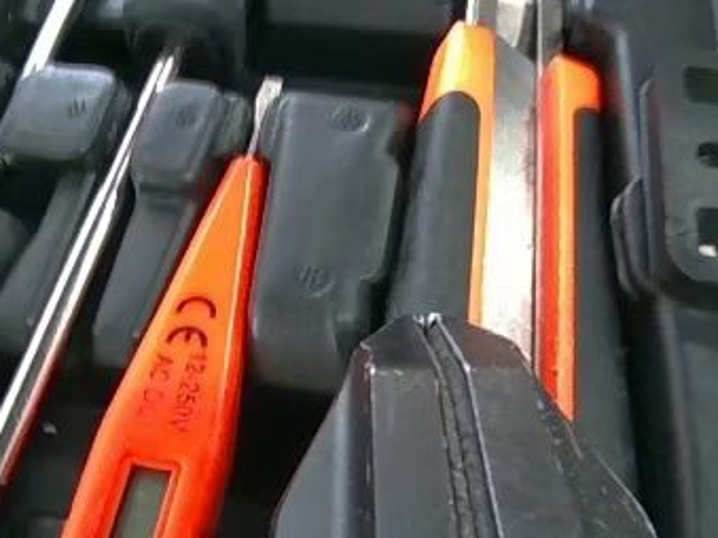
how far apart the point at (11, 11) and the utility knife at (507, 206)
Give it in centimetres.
9.9 cm
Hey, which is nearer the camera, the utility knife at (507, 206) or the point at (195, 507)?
the point at (195, 507)
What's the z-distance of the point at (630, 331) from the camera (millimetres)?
114 mm
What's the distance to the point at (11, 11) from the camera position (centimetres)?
15.5 cm
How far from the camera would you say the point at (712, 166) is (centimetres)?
11.9 cm
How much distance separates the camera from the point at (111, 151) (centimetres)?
13.3 cm
